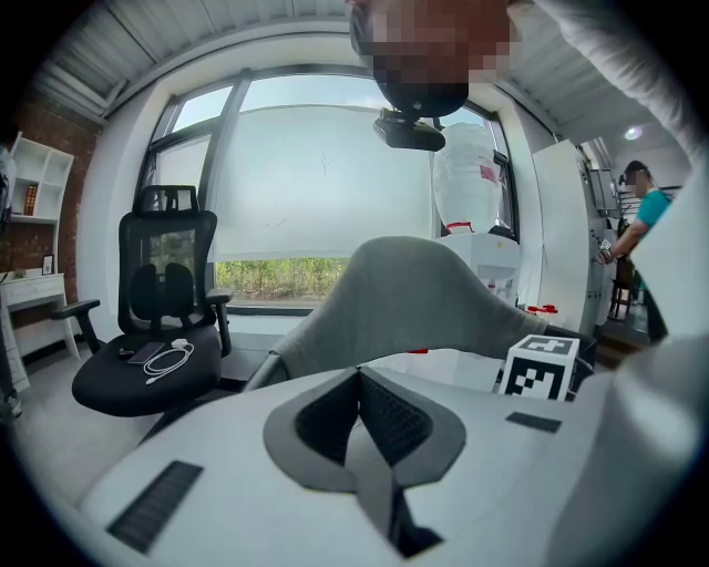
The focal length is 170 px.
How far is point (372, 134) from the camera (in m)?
1.004
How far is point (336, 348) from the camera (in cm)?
27.2
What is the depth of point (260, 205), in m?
0.991
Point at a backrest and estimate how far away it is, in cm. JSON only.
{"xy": [404, 298], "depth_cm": 35.6}
